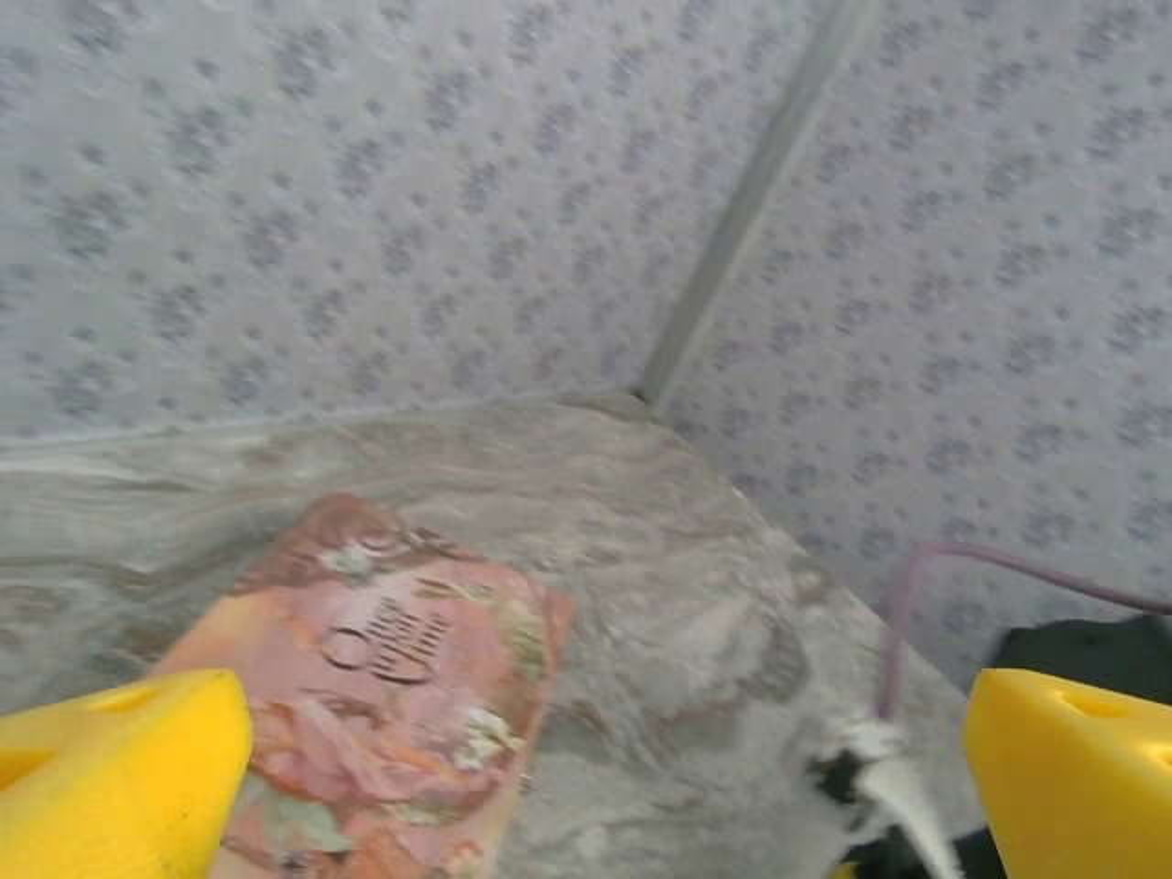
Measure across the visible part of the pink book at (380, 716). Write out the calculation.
True span ~ 18.0 cm
Edge pixels: (169, 653), (527, 760)
Span in pixels = sqrt((527 - 169)**2 + (760 - 653)**2) = 374 px
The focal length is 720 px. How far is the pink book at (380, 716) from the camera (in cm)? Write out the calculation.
Depth = focal length * true span / span in pixels = 720 * 18.0 / 374 = 34.7 cm
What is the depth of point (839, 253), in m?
0.818
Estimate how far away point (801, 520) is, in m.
0.889
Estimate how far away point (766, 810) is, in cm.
50.4
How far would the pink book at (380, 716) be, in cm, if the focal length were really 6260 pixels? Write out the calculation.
Depth = focal length * true span / span in pixels = 6260 * 18.0 / 374 = 301.3 cm
